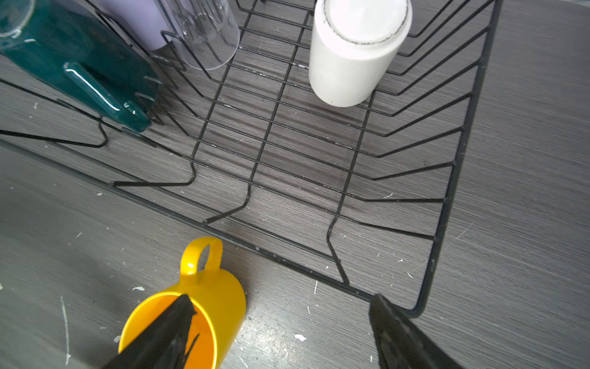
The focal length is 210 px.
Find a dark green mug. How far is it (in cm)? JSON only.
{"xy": [56, 41], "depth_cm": 17.0}
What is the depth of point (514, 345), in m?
0.22
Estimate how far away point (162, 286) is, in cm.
26.3
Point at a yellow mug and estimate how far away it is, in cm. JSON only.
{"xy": [214, 290], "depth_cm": 19.2}
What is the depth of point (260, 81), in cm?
28.4
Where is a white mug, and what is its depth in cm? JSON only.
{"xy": [361, 29], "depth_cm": 17.0}
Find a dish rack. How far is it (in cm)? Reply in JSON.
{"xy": [244, 144], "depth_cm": 27.4}
